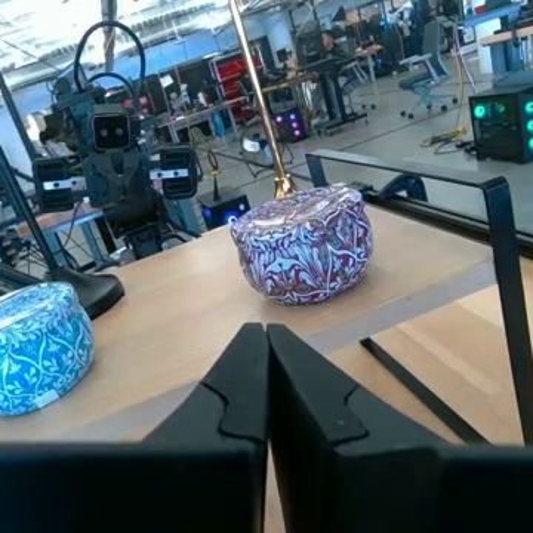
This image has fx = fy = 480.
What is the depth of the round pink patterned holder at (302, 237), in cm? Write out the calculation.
True size ≈ 5.9 cm
Opposite edges: (241, 267), (370, 228)
Size in pixels = √((370 - 241)² + (267 - 228)²) = 135 px
Distance = focal length × true size / size in pixels = 480 × 5.9 / 135 = 21.0 cm
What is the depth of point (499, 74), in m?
3.52
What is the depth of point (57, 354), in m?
0.20
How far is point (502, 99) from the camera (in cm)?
325.0
